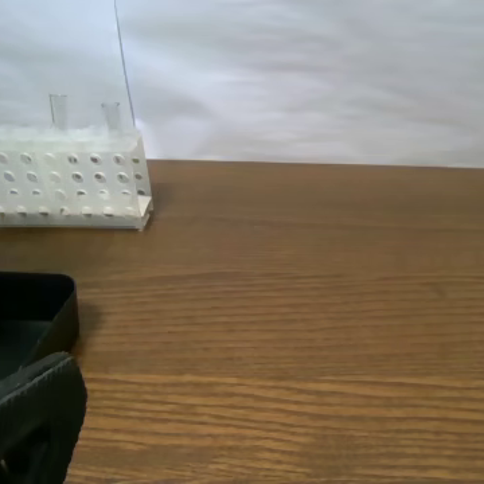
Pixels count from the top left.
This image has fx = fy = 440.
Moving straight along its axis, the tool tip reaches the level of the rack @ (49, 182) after 12.3 in.
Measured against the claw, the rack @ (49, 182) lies left.
